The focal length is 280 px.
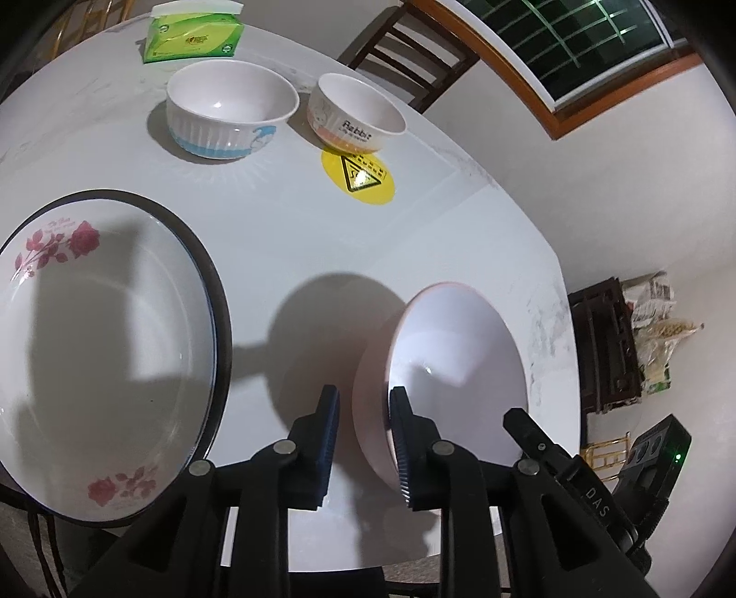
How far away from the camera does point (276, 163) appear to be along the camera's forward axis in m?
0.227

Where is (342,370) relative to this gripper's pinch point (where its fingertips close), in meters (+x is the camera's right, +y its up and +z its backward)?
(-0.015, -0.004, -0.075)

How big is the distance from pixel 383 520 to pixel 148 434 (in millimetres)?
182

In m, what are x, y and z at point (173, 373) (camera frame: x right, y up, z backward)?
(-0.108, -0.031, -0.132)

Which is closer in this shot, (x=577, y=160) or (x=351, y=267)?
(x=351, y=267)

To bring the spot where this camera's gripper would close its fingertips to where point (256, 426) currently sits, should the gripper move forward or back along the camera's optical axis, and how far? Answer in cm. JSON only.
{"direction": "forward", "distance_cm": 2.9}

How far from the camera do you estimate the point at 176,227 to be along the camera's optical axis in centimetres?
13.9

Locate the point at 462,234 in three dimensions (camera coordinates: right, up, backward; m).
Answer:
(0.142, 0.119, -0.372)

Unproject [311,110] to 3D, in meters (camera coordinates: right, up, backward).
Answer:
(-0.053, 0.212, -0.227)

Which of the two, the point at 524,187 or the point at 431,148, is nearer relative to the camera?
the point at 431,148

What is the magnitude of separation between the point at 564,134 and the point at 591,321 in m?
1.481

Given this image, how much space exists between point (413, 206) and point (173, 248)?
0.277 m

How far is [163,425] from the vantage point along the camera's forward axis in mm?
121

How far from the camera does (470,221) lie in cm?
40.5

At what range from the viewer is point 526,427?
15.6 centimetres

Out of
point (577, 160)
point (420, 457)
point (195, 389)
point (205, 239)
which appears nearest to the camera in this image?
point (420, 457)

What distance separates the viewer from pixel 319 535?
0.154 meters

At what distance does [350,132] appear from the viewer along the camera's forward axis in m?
0.230

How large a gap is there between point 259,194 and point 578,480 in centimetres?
30.0

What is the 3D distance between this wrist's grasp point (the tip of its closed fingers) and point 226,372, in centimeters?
7.4

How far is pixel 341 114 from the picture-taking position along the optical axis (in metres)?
0.212

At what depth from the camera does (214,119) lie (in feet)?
0.433

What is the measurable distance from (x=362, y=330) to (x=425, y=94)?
1.070 metres

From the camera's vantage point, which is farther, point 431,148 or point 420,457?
point 431,148

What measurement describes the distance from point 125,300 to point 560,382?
0.660m

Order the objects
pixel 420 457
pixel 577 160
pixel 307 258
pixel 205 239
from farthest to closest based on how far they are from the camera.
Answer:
pixel 577 160 → pixel 307 258 → pixel 205 239 → pixel 420 457

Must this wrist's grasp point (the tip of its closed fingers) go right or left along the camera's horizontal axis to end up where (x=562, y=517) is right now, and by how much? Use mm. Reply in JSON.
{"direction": "right", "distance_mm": 50}
